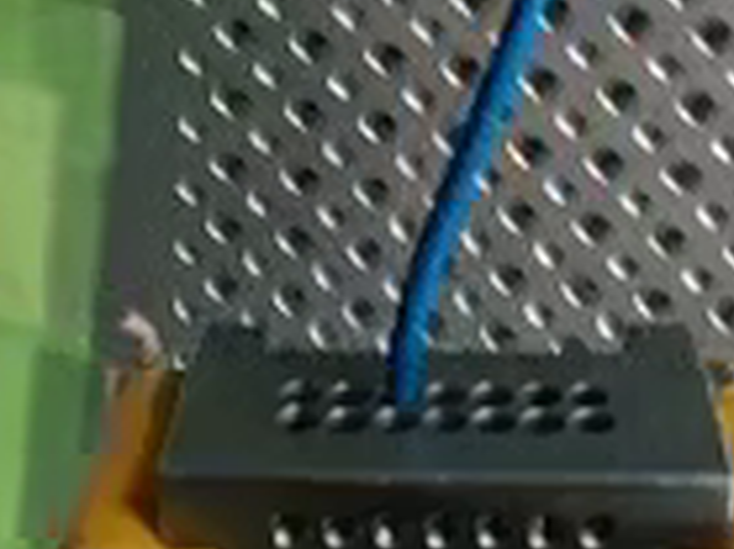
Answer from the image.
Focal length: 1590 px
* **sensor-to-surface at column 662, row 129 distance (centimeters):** 39.9
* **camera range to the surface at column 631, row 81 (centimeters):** 39.4
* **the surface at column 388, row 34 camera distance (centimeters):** 40.0
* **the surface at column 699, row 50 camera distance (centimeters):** 38.6
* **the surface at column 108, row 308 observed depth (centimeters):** 46.4
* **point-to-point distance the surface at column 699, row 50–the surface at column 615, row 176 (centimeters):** 4.2
